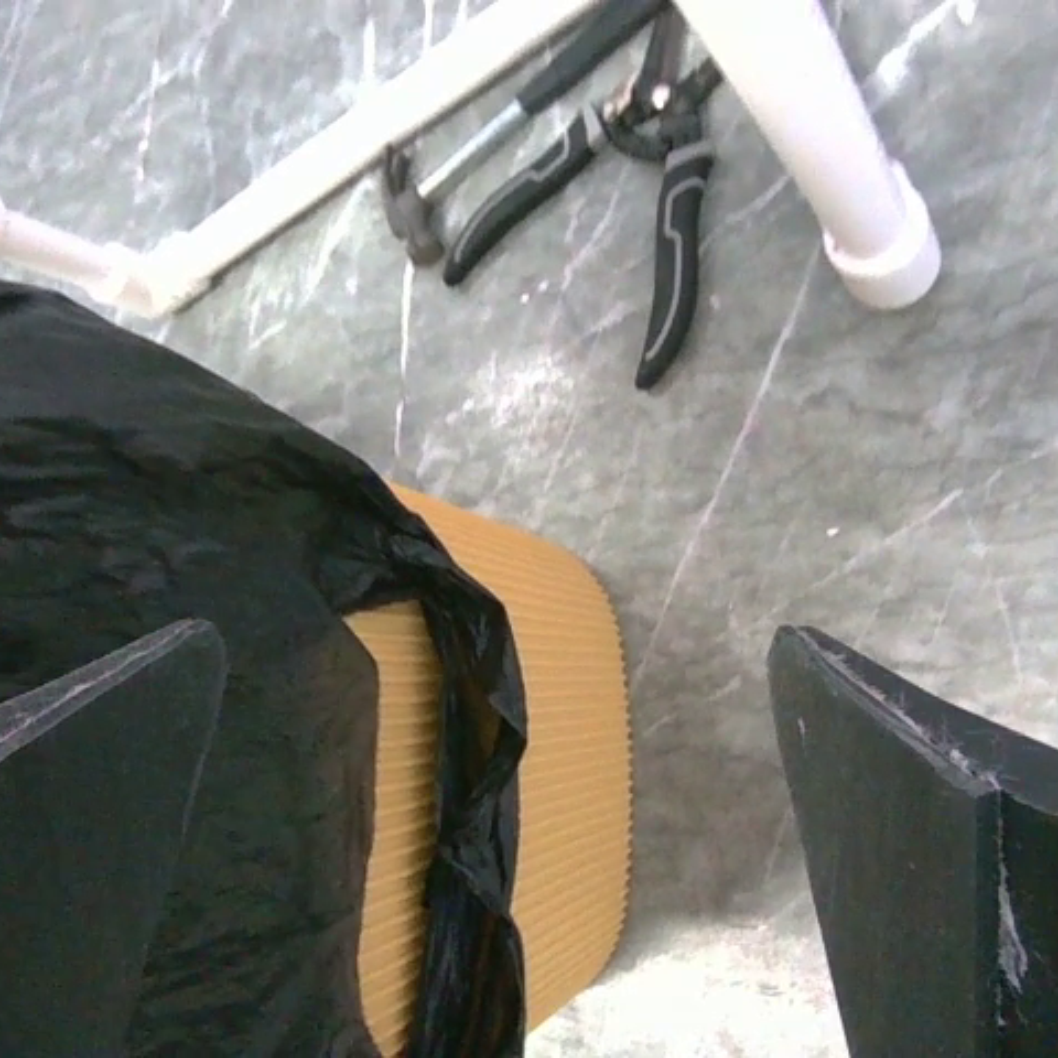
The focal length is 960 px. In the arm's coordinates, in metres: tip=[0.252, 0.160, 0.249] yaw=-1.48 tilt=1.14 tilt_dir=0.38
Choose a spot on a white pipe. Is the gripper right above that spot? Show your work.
White pipe: at (803, 131)
Where the gripper would land: (865, 676)
Error right in the image ~ 0.024 m, after correcting for the viewing angle (in raw pixels, the point is left of the landing spot)
Error up in the image ~ 0.138 m
Image right, in the arm's axes = (cos(yaw), sin(yaw)) = (cos(-1.48), sin(-1.48)) = (0.091, -0.996)
Image up, in the arm's axes = (-sin(yaw), cos(yaw)) = (0.996, 0.091)
Move = error right * image right + error up * image up = 0.024 * (0.091, -0.996) + 0.138 * (0.996, 0.091) = (0.140, -0.011) m
Goal = tip + move = (0.252, 0.160) + (0.140, -0.011) = (0.392, 0.149) m
Length of the move = sqrt(0.140**2 + (-0.011)**2) = 0.140 m
Lined up (within 0.02 m)? 0.140 >= 0.02, so no
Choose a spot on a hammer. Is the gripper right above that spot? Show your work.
Hammer: at (413, 208)
Where the gripper would land: (865, 676)
Error right in the image ~ -0.199 m
Error up in the image ~ 0.232 m
Image right, in the arm's axes = (cos(yaw), sin(yaw)) = (cos(-1.48), sin(-1.48)) = (0.091, -0.996)
Image up, in the arm's axes = (-sin(yaw), cos(yaw)) = (0.996, 0.091)
Move = error right * image right + error up * image up = -0.199 * (0.091, -0.996) + 0.232 * (0.996, 0.091) = (0.213, 0.219) m
Goal = tip + move = (0.252, 0.160) + (0.213, 0.219) = (0.465, 0.379) m
Length of the move = sqrt(0.213**2 + 0.219**2) = 0.305 m
Lined up (within 0.02 m)? 0.305 >= 0.02, so no
